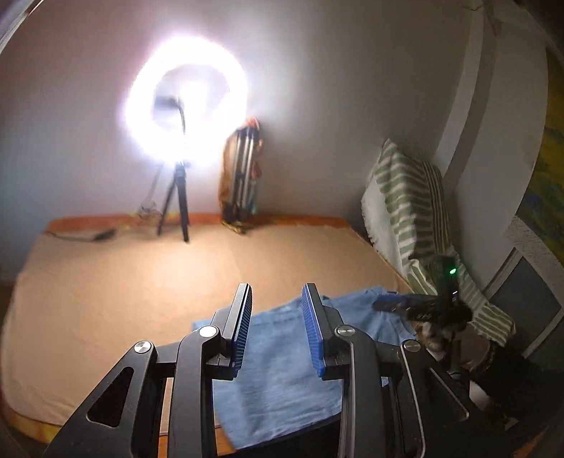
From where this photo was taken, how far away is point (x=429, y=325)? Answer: 9.5 inches.
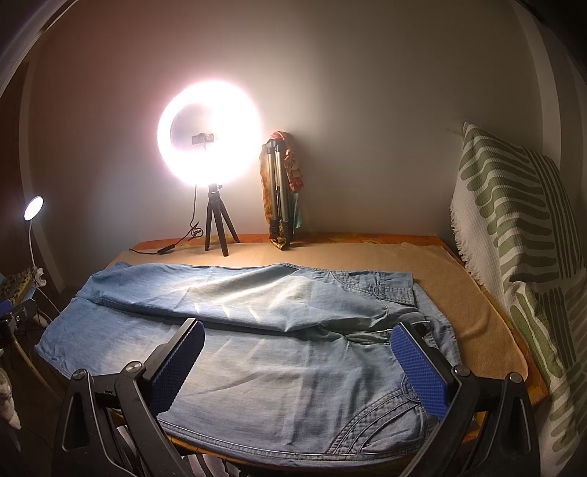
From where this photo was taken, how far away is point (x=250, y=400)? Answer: 10.0 inches.
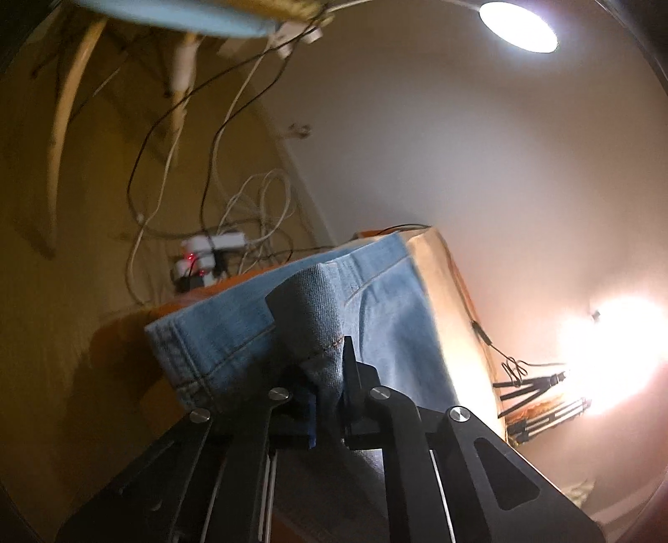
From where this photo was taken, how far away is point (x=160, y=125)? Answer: 19.0 inches.
